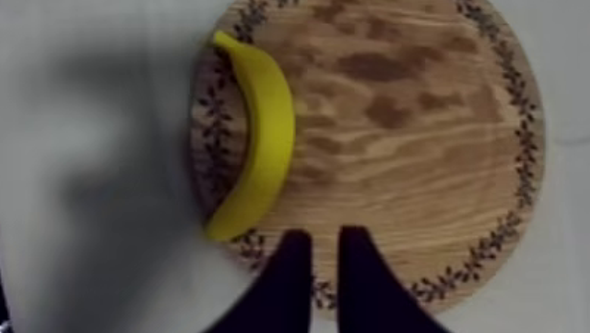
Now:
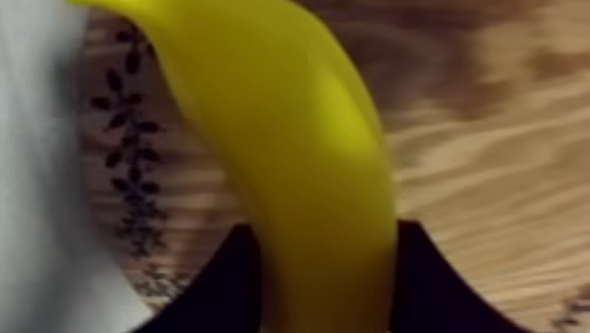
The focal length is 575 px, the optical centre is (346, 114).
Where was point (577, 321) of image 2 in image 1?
[480, 265]
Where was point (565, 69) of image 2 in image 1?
[440, 104]
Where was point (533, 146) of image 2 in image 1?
[428, 146]
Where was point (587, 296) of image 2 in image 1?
[485, 247]
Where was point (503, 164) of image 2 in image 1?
[412, 156]
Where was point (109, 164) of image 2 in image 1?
[203, 137]
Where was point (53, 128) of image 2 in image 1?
[170, 120]
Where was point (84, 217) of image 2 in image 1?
[180, 174]
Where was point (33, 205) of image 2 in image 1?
[149, 166]
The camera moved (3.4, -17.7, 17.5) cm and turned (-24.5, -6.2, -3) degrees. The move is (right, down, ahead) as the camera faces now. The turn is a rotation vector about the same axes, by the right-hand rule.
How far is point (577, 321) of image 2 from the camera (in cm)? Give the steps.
Match in image 1: (480, 265)
Lens distortion: too large to triangulate
Estimated depth ≈ 27.8 cm
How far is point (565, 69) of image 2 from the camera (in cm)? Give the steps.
Match in image 1: (440, 104)
Lens distortion: too large to triangulate
Estimated depth ≈ 24.2 cm
